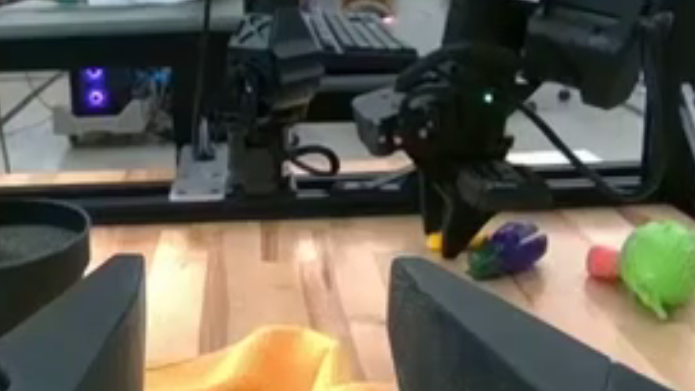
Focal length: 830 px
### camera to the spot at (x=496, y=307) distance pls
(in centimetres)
roughly 9.3 cm

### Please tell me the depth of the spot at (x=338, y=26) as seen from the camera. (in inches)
roughly 50.1 in

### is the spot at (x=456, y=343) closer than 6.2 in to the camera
yes

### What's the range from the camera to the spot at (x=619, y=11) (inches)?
roughly 21.5 in

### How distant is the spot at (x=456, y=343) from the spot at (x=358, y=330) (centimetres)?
roughly 48.0 cm

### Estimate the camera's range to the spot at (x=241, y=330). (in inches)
roughly 21.9 in

